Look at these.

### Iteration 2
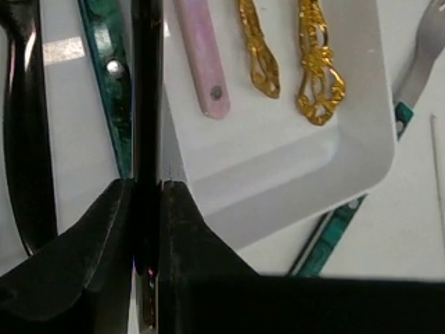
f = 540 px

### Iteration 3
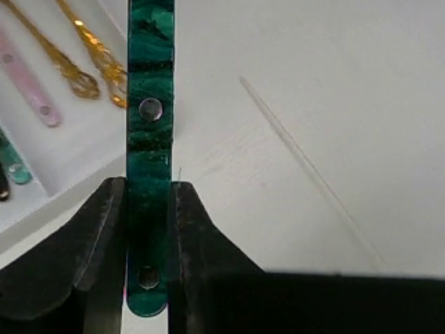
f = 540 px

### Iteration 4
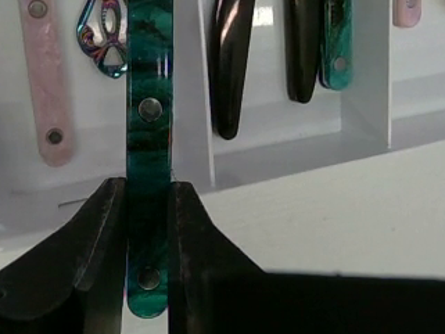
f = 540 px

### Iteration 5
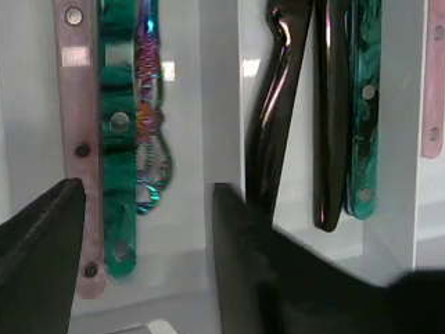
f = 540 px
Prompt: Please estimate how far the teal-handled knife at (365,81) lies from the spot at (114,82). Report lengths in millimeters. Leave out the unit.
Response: 109

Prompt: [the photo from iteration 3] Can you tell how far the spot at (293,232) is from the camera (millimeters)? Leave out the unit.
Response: 408

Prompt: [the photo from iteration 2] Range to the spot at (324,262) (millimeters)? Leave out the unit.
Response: 291

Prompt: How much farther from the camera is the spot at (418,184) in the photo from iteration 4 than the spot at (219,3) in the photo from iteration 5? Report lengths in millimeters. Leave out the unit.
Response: 89

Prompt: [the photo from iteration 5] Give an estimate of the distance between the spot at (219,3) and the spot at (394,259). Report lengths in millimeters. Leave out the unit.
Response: 135

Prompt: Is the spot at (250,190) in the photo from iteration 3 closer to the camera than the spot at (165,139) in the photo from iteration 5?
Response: no

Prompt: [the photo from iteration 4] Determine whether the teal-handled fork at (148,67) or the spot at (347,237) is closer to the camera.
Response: teal-handled fork at (148,67)

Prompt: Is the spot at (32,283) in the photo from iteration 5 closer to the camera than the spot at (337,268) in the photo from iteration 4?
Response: yes

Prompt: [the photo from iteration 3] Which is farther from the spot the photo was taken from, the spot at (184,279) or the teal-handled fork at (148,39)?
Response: teal-handled fork at (148,39)

